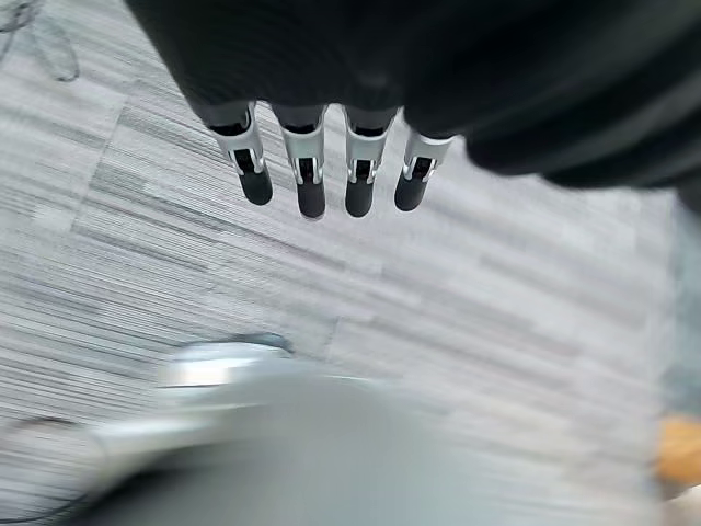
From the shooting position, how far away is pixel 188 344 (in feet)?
1.845

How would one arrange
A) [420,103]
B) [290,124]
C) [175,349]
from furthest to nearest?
[175,349] > [290,124] > [420,103]

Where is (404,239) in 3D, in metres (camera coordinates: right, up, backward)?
(0.091, 0.085, -0.667)

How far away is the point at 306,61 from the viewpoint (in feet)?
0.231

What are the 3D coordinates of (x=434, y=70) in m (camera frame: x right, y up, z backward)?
(0.015, 0.041, -0.066)

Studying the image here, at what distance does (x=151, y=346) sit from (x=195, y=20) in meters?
0.589

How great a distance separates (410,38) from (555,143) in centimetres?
4.4

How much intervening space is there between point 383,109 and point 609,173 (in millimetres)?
65

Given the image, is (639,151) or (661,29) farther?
(639,151)

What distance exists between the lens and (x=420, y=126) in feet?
0.273

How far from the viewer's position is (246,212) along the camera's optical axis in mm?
593

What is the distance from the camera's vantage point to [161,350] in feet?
1.809

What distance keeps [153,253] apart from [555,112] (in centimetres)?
60.8

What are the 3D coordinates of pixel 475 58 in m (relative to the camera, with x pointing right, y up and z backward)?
(0.022, 0.041, -0.063)

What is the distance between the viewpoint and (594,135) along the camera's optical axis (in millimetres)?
76

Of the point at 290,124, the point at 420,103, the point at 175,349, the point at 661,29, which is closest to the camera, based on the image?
the point at 661,29

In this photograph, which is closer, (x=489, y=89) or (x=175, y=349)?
(x=489, y=89)

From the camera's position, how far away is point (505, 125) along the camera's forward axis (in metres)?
0.083

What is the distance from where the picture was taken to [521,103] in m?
0.074

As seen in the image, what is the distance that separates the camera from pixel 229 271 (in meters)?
0.583

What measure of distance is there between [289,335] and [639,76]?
0.580m

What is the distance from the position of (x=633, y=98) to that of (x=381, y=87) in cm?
5.0

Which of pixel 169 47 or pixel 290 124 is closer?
pixel 169 47
